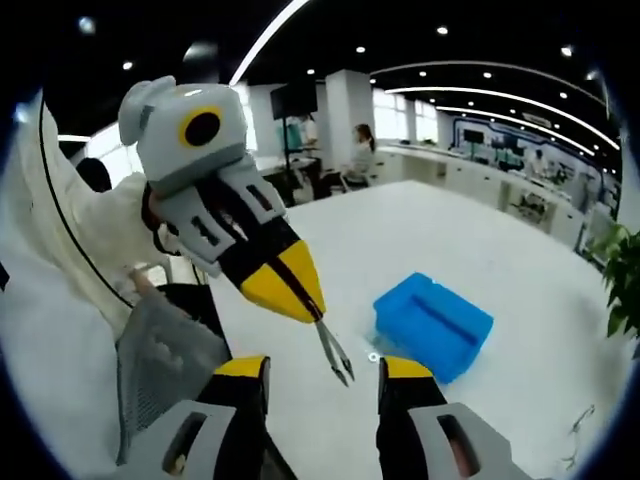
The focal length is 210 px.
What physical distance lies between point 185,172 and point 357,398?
0.966 feet

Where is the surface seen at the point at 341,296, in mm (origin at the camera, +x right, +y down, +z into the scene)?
(36, 74, 390)

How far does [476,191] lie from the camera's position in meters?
1.979

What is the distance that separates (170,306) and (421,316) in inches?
15.76

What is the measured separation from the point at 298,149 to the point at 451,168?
75.88 inches

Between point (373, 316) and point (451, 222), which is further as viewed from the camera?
point (451, 222)

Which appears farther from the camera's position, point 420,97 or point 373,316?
point 420,97

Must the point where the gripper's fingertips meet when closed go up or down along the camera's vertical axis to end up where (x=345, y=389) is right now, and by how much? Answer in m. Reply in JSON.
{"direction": "down", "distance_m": 0.112}

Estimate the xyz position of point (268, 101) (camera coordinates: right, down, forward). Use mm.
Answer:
(-1129, -3266, 3474)

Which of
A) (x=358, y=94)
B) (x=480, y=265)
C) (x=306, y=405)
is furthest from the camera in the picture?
(x=358, y=94)

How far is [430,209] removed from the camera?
2.386ft

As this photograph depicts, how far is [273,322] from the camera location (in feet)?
1.135

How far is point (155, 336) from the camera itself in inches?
7.51

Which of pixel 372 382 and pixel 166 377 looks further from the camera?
pixel 372 382

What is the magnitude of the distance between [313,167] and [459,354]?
2478 mm

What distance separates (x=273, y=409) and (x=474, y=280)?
458 millimetres

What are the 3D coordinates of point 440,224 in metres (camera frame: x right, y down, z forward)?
(0.390, -0.107, 0.617)

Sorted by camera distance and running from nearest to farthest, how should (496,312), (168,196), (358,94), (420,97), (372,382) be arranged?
1. (168,196)
2. (372,382)
3. (496,312)
4. (358,94)
5. (420,97)

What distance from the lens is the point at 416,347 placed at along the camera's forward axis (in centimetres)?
24.9

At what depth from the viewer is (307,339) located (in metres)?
0.314

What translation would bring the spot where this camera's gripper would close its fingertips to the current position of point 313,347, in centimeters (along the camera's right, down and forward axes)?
(-1.7, 7.5, 17.4)

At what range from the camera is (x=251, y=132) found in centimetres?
362.8

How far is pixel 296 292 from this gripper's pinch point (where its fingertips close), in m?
0.045

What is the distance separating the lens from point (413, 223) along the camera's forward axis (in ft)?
2.066

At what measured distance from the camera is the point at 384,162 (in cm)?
322.6

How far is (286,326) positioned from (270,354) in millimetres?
60

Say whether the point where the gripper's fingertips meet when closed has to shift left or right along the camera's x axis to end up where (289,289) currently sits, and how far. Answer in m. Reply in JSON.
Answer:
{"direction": "left", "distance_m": 0.023}
